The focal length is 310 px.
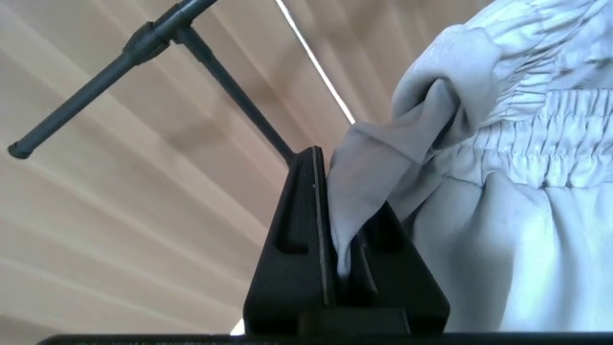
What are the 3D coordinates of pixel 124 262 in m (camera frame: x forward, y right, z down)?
(0.914, -0.527, 0.264)

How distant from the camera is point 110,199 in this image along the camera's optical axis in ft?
2.543

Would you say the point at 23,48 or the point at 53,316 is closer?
the point at 23,48

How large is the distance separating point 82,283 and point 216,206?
1.620 ft

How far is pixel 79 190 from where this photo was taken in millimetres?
742

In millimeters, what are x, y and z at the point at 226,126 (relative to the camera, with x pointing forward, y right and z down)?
(712, -174, -106)

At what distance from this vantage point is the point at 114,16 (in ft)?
1.803

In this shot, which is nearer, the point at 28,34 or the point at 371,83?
the point at 28,34

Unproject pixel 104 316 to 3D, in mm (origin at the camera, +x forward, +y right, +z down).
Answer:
(1055, -675, 493)

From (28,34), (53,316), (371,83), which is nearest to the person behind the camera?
(28,34)

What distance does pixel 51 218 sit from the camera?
2.539ft

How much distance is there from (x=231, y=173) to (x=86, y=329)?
816 millimetres

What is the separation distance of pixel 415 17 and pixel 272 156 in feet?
1.492

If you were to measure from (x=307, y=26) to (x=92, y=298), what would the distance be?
103.4cm

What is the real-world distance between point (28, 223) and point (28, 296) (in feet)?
1.031

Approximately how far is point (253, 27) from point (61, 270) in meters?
0.864

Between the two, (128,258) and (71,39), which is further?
(128,258)

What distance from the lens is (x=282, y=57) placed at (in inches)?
25.86

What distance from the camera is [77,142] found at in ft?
2.207

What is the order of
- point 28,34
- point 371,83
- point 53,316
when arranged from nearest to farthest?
point 28,34 < point 371,83 < point 53,316

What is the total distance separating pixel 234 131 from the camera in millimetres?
726

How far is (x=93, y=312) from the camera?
1.027m

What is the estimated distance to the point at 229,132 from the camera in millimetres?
724
